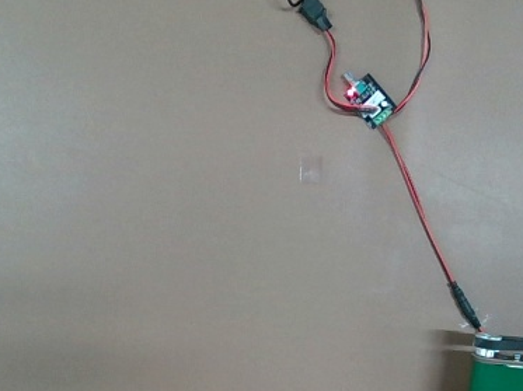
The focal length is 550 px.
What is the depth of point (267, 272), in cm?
59.9
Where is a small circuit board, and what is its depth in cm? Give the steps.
Pixel: (365, 93)
Edge pixels: (347, 73), (386, 120)
Size in the image = sqrt((386 - 347)^2 + (120 - 73)^2) = 61 px
Physical size ≈ 6.5 cm
Depth = focal length * physical size / size in the image = 550 * 6.5 / 61 = 58.6 cm
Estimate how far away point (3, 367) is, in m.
0.594
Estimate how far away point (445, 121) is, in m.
0.592
